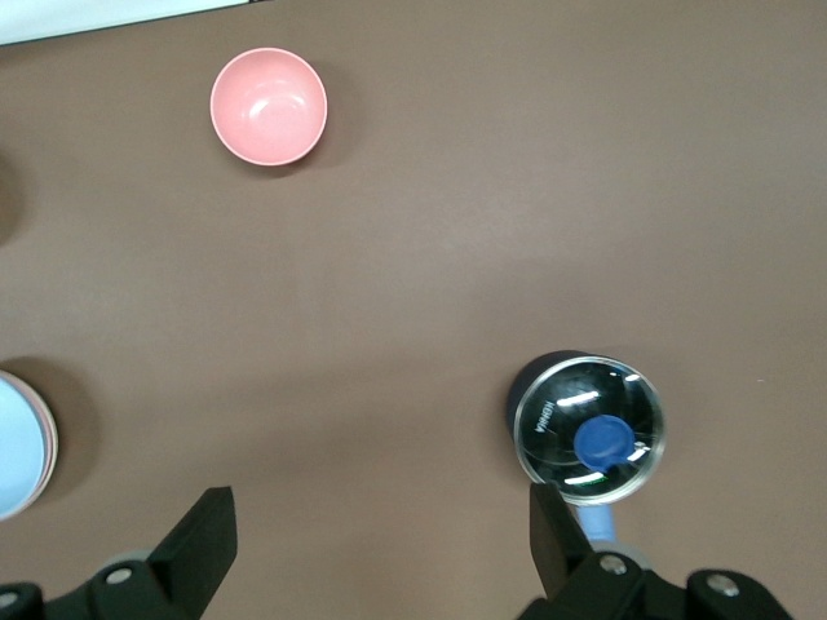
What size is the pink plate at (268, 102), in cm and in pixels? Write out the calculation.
Real size ≈ 13.5 cm
Edge pixels: (268, 48), (268, 164)
Size in pixels = 164 − 48 = 116 px
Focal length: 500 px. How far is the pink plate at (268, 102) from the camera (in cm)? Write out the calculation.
Distance = focal length × real size ÷ size in pixels = 500 × 13.5 ÷ 116 = 58.2 cm
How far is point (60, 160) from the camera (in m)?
0.634
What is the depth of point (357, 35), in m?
0.625
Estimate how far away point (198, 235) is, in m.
0.640
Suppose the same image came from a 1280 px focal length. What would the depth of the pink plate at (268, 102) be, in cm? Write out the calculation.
Distance = focal length × real size ÷ size in pixels = 1280 × 13.5 ÷ 116 = 149.0 cm
